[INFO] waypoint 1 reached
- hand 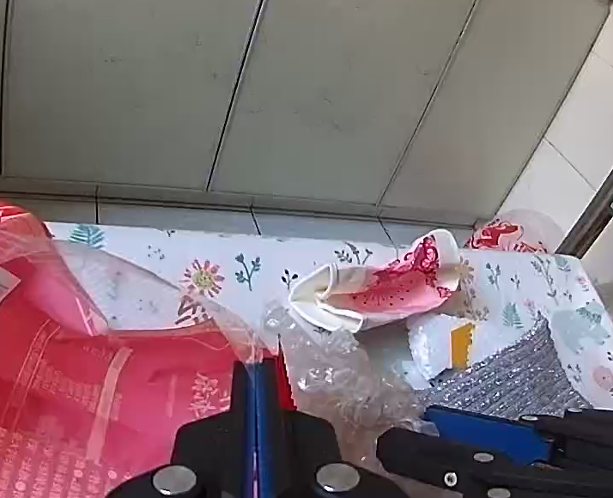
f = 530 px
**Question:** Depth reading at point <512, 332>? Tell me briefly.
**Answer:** Estimated at 33.2 cm.

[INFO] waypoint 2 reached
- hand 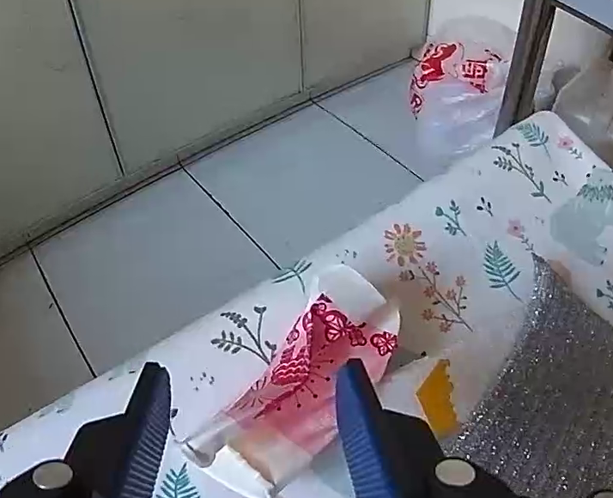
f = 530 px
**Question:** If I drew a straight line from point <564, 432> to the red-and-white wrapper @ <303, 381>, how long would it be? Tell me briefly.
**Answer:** About 10.7 cm.

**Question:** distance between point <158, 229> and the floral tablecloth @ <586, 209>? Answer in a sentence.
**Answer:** I get 75.5 cm.

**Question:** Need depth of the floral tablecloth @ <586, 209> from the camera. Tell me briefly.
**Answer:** 26.5 cm or so.

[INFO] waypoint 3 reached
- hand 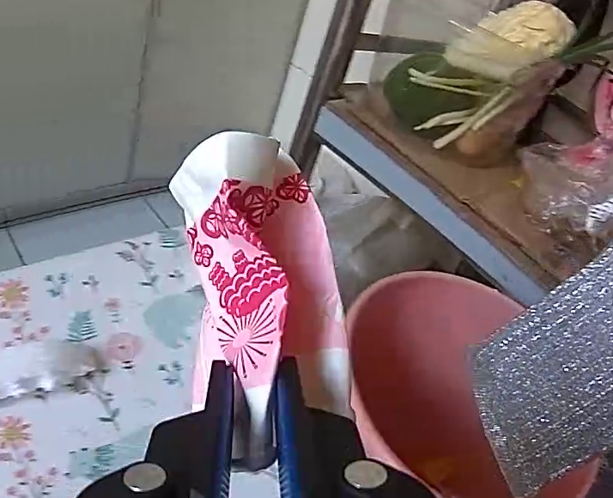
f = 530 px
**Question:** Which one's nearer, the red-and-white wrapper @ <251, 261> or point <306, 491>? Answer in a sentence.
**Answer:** Point <306, 491> is nearer.

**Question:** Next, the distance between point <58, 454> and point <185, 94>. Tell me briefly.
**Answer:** Estimated: 92.9 cm.

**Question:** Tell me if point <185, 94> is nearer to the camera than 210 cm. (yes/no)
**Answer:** yes

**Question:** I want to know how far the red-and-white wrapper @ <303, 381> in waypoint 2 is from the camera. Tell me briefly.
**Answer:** Maybe 16.3 cm.

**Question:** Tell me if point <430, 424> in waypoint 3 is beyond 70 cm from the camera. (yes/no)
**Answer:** no

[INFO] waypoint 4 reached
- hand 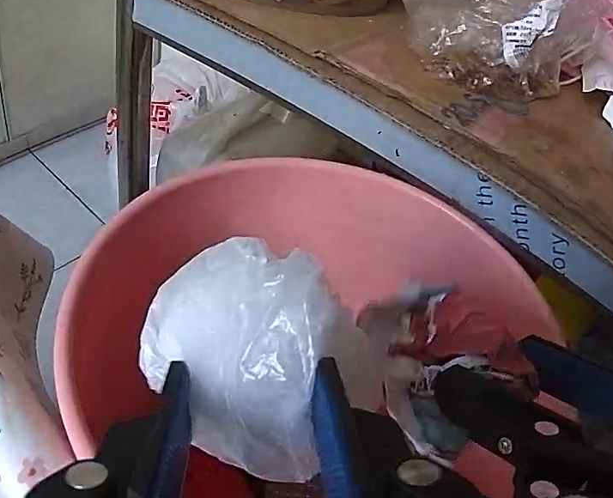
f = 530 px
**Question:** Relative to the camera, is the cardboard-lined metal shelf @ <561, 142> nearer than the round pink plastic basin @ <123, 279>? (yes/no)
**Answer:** no

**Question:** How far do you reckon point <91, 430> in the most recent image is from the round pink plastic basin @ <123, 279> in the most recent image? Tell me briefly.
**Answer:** Somewhere around 8.2 cm.

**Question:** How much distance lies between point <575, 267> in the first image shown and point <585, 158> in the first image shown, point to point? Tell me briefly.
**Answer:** Roughly 83.2 cm in a straight line.

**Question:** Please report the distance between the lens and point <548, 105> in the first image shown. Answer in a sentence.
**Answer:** It's 113.0 cm away.

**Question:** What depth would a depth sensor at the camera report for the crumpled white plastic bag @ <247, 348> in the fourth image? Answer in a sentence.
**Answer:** The depth is 12.1 cm.

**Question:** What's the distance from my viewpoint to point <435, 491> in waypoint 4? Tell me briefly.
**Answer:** Looks like 7.4 cm.

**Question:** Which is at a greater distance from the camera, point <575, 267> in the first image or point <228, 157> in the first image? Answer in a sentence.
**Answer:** Point <228, 157> in the first image is the more distant one.

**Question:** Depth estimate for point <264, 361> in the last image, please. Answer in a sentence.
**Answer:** It's roughly 11.9 cm from the lens.

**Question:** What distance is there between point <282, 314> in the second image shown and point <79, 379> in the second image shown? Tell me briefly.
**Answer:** 62.2 cm or so.

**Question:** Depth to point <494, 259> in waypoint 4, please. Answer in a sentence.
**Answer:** The depth is 26.8 cm.

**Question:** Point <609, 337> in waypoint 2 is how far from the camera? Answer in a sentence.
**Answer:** It's about 21.0 cm away.

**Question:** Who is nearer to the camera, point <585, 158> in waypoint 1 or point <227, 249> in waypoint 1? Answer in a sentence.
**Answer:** Point <227, 249> in waypoint 1 is nearer.

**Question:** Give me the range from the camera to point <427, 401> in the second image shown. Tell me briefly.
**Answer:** Roughly 18.1 cm.

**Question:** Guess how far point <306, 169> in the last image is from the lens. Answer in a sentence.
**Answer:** I'd estimate 28.3 cm.

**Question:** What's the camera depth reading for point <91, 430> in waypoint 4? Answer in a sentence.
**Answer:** Point <91, 430> in waypoint 4 sits about 15.8 cm away.

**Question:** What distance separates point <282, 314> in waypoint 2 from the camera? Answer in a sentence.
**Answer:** I'd say 21.7 cm.

